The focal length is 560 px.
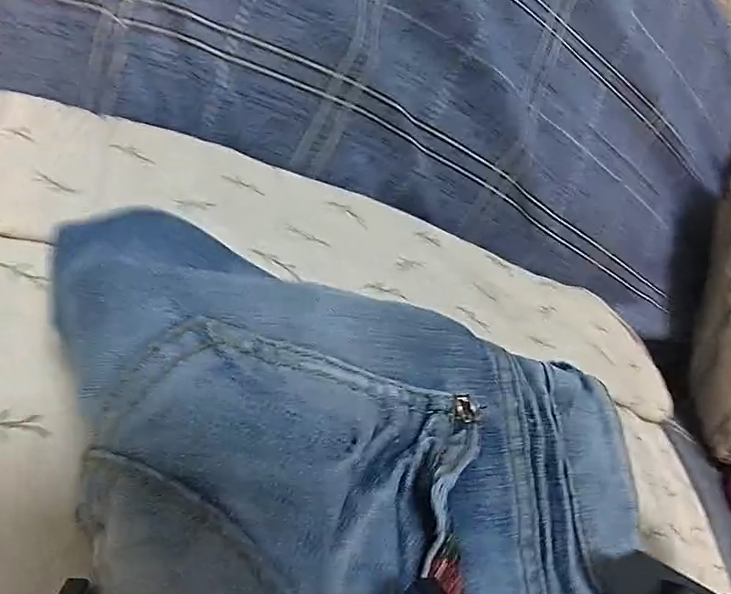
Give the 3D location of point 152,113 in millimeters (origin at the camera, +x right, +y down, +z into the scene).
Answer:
(-119, -116, 309)

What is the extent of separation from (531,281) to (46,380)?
38.8cm

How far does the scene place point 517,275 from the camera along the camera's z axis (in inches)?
17.96

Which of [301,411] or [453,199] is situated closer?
[301,411]

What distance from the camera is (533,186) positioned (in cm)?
46.2

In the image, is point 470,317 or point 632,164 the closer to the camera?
point 470,317

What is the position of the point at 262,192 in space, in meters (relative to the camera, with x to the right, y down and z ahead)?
(-0.059, -0.065, 0.335)

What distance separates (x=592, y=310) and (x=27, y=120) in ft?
1.512

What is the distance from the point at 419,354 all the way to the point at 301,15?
9.89 inches

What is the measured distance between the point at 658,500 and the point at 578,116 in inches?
12.42

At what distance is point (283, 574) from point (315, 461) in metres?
0.030

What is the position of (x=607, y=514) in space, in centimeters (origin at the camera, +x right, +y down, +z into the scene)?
(9.6, 7.5, 18.9)

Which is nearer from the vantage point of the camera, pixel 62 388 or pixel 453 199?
pixel 62 388

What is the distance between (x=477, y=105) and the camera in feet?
1.342

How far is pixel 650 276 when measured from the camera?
586mm

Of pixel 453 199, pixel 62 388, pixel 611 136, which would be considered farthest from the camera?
pixel 611 136

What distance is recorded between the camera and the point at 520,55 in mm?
408

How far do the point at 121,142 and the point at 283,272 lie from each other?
0.125 metres

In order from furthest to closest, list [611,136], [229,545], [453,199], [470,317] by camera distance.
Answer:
[611,136] → [453,199] → [470,317] → [229,545]

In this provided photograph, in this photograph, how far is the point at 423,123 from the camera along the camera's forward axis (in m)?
0.396

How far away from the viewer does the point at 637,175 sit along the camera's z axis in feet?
1.698

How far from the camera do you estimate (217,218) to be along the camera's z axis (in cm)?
28.8

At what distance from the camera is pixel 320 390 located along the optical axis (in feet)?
0.465
